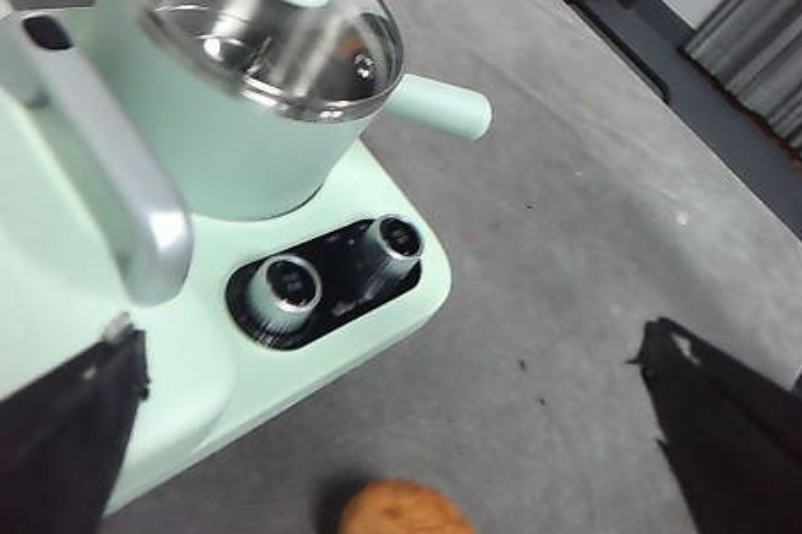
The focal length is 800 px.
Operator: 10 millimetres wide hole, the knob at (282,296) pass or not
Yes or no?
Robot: No
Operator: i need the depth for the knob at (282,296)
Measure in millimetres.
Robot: Approximately 388 millimetres
